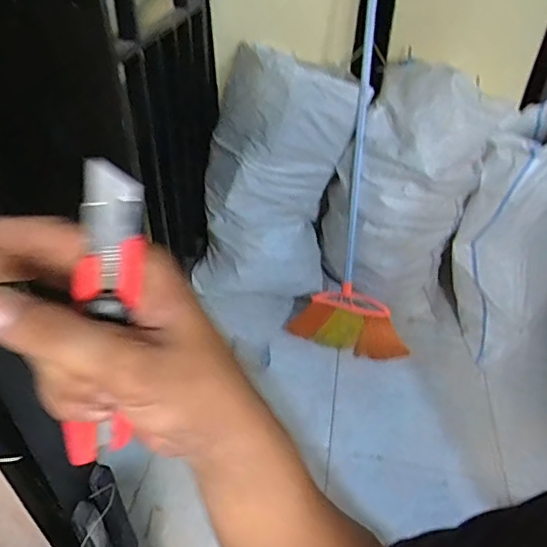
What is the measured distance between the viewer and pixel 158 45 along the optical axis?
109.3 cm

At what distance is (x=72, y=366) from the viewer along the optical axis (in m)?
0.190

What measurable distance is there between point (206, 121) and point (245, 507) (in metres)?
1.288

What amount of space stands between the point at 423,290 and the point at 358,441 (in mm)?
518

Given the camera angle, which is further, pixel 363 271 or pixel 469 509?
pixel 363 271

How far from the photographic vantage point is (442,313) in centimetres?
144.9

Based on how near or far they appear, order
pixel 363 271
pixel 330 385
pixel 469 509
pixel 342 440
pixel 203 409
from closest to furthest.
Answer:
pixel 203 409 < pixel 469 509 < pixel 342 440 < pixel 330 385 < pixel 363 271

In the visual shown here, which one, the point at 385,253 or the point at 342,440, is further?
the point at 385,253

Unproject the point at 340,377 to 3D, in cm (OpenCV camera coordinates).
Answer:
(18.0, 28.0, 129.1)

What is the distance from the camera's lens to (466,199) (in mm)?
1253

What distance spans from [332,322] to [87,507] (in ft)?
3.153

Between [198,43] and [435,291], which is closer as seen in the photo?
[198,43]

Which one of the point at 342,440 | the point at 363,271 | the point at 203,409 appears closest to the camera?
the point at 203,409

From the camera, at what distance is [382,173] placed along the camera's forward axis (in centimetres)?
116.5

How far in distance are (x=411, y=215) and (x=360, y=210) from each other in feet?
0.424

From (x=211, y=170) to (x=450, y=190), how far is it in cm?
67.7

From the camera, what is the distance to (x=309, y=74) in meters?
1.056

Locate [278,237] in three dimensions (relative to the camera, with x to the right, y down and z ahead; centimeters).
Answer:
(1.5, -10.5, 139.3)

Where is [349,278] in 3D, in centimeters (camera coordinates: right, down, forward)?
(22.8, 1.5, 143.7)

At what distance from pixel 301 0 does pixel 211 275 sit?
0.807 m

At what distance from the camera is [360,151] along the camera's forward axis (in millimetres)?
1176

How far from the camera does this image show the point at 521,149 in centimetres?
113.4

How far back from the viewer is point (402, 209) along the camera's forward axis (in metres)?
1.201
